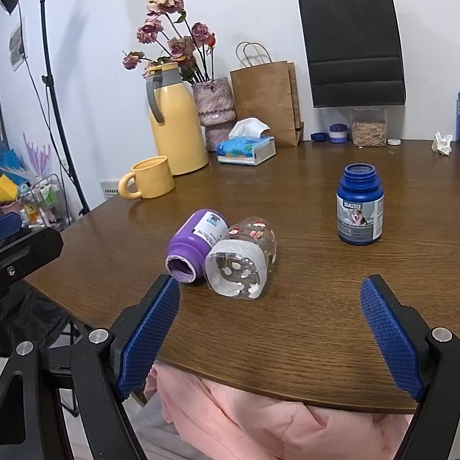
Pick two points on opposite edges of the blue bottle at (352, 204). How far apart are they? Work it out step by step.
Actual size ≈ 6.1 cm
Opposite edges: (336, 204), (383, 204)
Size in pixels = 383 - 336 = 47 px
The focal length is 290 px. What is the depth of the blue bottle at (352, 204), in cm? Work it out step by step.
Depth = focal length × actual size / size in pixels = 290 × 6.1 / 47 = 37.6 cm
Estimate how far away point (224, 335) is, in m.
0.27
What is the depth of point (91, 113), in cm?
122.6
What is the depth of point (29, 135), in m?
1.58
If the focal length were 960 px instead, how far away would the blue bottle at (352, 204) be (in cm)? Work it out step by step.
Depth = focal length × actual size / size in pixels = 960 × 6.1 / 47 = 124.6 cm
